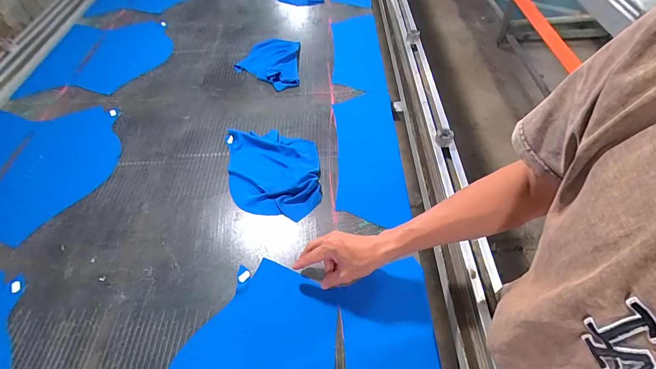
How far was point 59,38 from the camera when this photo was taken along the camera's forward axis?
1086 mm

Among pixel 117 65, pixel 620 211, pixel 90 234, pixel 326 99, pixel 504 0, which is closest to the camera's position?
pixel 620 211

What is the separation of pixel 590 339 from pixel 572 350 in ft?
0.11

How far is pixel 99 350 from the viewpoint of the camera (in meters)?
0.55

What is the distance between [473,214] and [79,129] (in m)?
0.94

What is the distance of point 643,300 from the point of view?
8.38 inches

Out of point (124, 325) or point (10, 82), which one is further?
point (10, 82)

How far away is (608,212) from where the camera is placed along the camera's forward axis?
243 millimetres

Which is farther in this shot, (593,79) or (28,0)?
(28,0)

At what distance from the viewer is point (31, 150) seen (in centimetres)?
84.1

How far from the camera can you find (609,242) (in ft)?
0.78

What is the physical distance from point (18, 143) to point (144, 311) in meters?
0.62

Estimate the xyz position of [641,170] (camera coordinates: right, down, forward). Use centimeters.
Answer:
(20.4, -0.9, 22.1)

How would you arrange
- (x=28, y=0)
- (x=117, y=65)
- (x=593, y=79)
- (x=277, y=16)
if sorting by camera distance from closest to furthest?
(x=593, y=79), (x=117, y=65), (x=277, y=16), (x=28, y=0)

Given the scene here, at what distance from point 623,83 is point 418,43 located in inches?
32.05

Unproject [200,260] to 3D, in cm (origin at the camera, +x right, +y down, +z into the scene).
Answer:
(-24.0, 14.4, 63.9)

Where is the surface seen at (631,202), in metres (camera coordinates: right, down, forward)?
(0.201, 0.012, 0.224)

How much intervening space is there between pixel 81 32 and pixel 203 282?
102.3 cm

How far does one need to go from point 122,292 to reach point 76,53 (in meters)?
0.87

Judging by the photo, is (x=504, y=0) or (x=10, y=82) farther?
(x=504, y=0)

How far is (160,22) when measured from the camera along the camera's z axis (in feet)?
3.65

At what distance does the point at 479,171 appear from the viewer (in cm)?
179.6

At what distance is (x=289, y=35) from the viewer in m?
1.13
